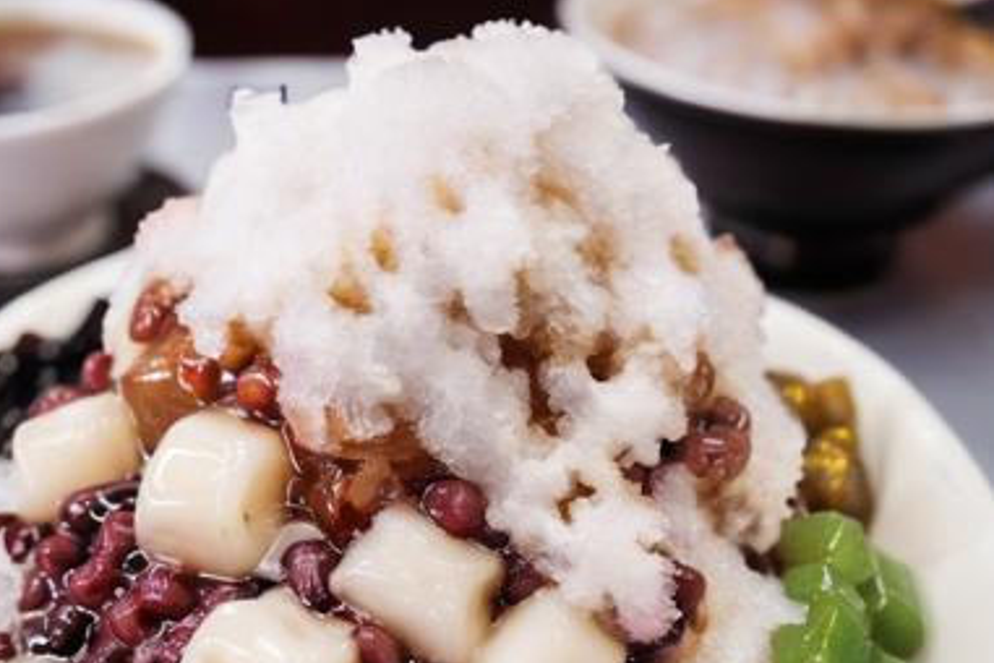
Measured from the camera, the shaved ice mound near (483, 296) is 30 centimetres away.
